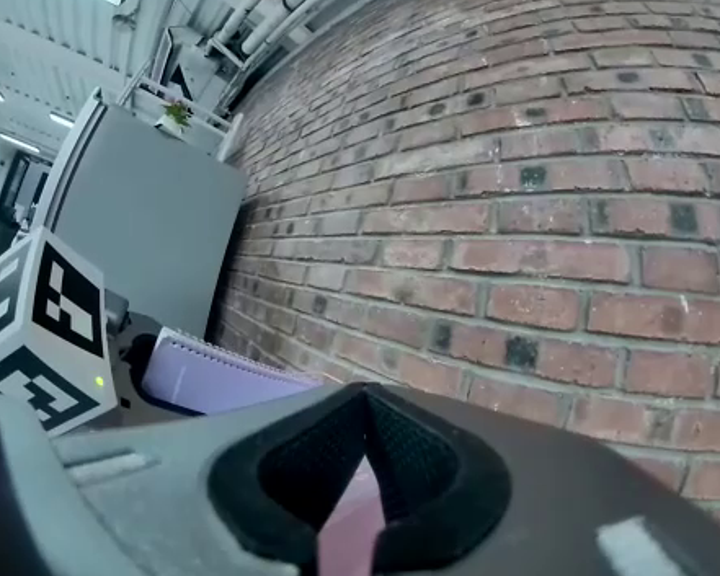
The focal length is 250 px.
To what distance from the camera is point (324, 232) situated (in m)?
0.53

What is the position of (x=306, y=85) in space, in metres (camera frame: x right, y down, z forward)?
(-0.231, -0.839, 0.822)

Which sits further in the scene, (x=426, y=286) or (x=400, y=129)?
(x=400, y=129)

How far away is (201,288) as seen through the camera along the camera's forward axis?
69.7 cm

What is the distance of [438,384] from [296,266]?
15.98 inches

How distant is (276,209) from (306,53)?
1.08 meters

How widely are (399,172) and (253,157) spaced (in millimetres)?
863

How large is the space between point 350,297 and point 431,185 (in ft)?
0.80

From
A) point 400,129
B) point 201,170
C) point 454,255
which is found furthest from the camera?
point 201,170

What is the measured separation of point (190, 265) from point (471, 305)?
0.75m

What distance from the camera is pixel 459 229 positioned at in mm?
338

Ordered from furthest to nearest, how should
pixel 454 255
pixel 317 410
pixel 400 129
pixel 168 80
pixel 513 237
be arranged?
1. pixel 168 80
2. pixel 400 129
3. pixel 454 255
4. pixel 513 237
5. pixel 317 410

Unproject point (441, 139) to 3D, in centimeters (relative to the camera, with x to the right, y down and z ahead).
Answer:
(14.6, -26.3, 38.0)

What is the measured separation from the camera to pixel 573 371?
22.1cm

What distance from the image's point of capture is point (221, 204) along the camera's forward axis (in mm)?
689

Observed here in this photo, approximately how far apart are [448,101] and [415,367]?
1.584 ft

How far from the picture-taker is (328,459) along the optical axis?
3.25 inches

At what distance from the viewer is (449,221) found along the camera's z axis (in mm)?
350

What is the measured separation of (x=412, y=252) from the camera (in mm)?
384

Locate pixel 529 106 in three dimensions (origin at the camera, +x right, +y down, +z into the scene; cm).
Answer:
(27.1, -28.2, 28.2)

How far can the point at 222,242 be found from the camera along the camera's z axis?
2.362 feet

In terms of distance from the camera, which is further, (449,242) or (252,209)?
(252,209)

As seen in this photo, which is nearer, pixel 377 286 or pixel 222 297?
pixel 377 286
